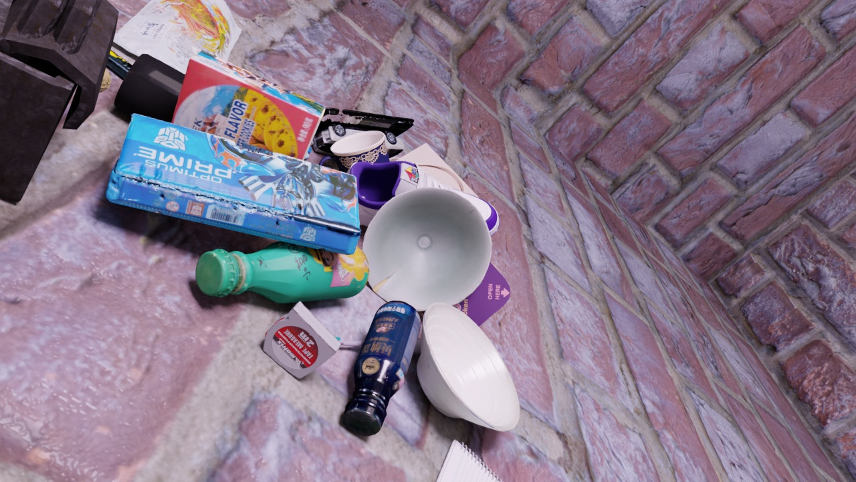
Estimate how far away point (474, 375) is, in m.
0.723
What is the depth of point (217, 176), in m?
0.591
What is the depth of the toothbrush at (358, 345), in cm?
74.0
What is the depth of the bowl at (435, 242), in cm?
83.8
